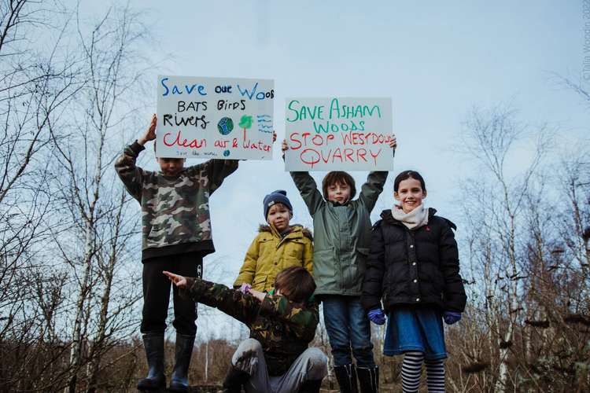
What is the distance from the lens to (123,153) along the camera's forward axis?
430 centimetres

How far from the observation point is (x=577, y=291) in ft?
17.2

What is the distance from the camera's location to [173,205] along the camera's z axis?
423 centimetres

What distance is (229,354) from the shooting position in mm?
19000

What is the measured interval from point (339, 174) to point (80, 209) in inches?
179

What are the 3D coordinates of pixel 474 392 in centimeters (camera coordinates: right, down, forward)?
(253, 276, 721)

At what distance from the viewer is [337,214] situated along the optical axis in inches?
177

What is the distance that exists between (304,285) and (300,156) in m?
1.47

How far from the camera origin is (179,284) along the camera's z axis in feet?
11.0

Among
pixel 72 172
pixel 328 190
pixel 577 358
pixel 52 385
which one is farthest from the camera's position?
pixel 72 172

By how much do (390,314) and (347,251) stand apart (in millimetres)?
690

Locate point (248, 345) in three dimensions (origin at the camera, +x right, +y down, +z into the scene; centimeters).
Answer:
(-31, 100, 344)

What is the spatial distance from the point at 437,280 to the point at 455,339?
17.3 feet

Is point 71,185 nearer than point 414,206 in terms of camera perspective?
No

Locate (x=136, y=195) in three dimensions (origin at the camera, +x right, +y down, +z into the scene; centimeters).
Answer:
(-136, -1, 439)

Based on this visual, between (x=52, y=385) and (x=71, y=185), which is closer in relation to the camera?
(x=52, y=385)

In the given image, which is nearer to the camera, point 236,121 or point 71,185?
point 236,121

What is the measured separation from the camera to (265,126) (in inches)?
183

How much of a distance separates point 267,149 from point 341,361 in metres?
1.90

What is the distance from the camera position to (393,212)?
4.11 metres

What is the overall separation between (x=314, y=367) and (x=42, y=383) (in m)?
2.22

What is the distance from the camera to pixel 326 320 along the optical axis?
13.6ft

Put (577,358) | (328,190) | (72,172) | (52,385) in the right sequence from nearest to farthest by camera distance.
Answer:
1. (577,358)
2. (52,385)
3. (328,190)
4. (72,172)
